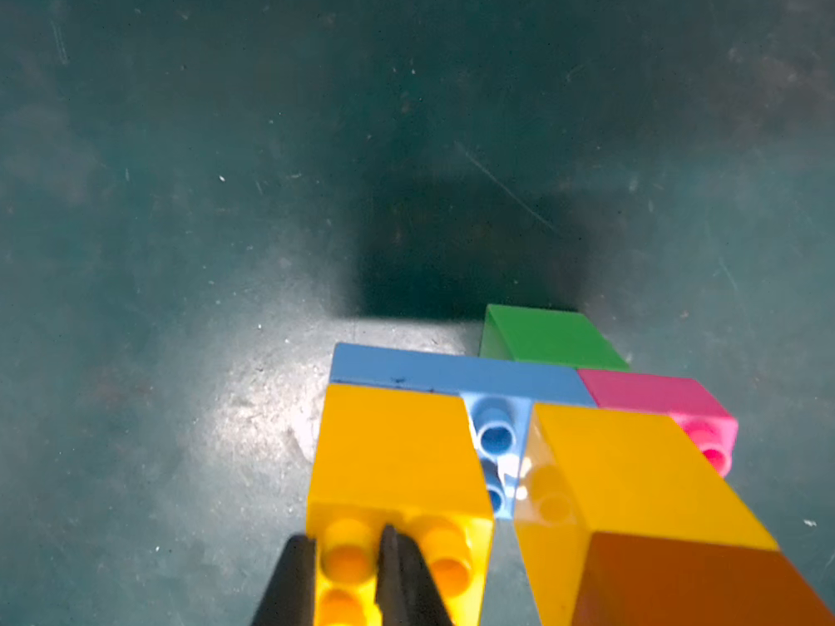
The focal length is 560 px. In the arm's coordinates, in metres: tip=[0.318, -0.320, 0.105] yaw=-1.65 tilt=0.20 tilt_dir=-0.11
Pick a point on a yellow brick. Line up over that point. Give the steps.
Yellow brick: pixel (395, 451)
Where the gripper would land: (352, 575)
Gap right in the picture ≈ 0.008 m
Gap up in the picture ≈ 0.015 m
Picture right, in the arm's axes = (cos(yaw), sin(yaw)) = (cos(-1.65), sin(-1.65)) = (-0.079, -0.997)
Picture up, in the arm's axes = (-sin(yaw), cos(yaw)) = (0.997, -0.079)
Move = gap right × picture right + gap up × picture up = 0.008 × (-0.079, -0.997) + 0.015 × (0.997, -0.079) = (0.014, -0.009) m
Goal = tip + move = (0.318, -0.320) + (0.014, -0.009) = (0.332, -0.329) m
Length of the move = √(0.014² + (-0.009)²) = 0.017 m
Lined up before moving (within 0.02 m)? 0.017 < 0.02, so yes
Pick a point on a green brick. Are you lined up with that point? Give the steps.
Green brick: pixel (522, 334)
Where the gripper would land: (352, 575)
Gap right in the picture ≈ 0.048 m
Gap up in the picture ≈ 0.015 m
Picture right, in the arm's axes = (cos(yaw), sin(yaw)) = (cos(-1.65), sin(-1.65)) = (-0.079, -0.997)
Picture up, in the arm's axes = (-sin(yaw), cos(yaw)) = (0.997, -0.079)
Move = gap right × picture right + gap up × picture up = 0.048 × (-0.079, -0.997) + 0.015 × (0.997, -0.079) = (0.011, -0.049) m
Goal = tip + move = (0.318, -0.320) + (0.011, -0.049) = (0.329, -0.369) m
Length of the move = √(0.011² + (-0.049)²) = 0.050 m
Lined up (within 0.02 m)? 0.050 ≥ 0.02, so no
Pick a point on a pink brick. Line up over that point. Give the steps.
Pink brick: pixel (628, 392)
Where the gripper would land: (352, 575)
Gap right in the picture ≈ 0.063 m
Gap up in the picture ≈ 0.013 m
Picture right, in the arm's axes = (cos(yaw), sin(yaw)) = (cos(-1.65), sin(-1.65)) = (-0.079, -0.997)
Picture up, in the arm's axes = (-sin(yaw), cos(yaw)) = (0.997, -0.079)
Move = gap right × picture right + gap up × picture up = 0.063 × (-0.079, -0.997) + 0.013 × (0.997, -0.079) = (0.008, -0.064) m
Goal = tip + move = (0.318, -0.320) + (0.008, -0.064) = (0.326, -0.384) m
Length of the move = √(0.008² + (-0.064)²) = 0.064 m
Lined up before moving (within 0.02 m)? 0.064 ≥ 0.02, so no
